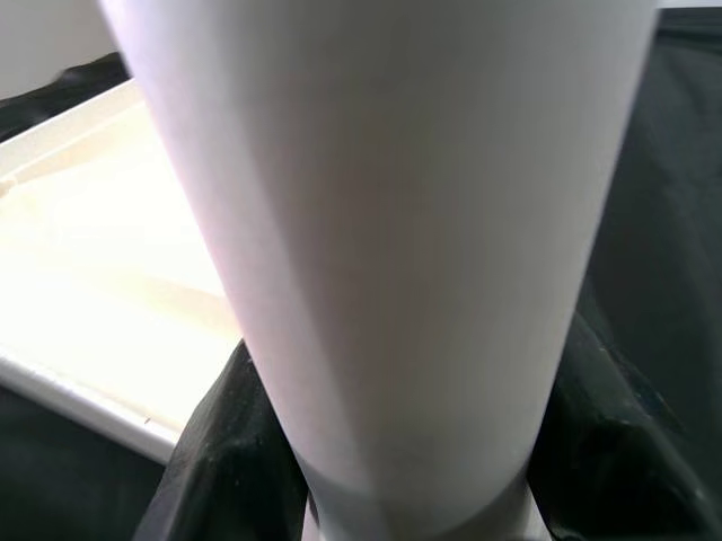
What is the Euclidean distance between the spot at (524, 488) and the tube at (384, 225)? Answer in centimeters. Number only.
4.7

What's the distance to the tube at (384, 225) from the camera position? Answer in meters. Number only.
0.044

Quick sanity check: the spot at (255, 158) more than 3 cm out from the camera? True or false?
true

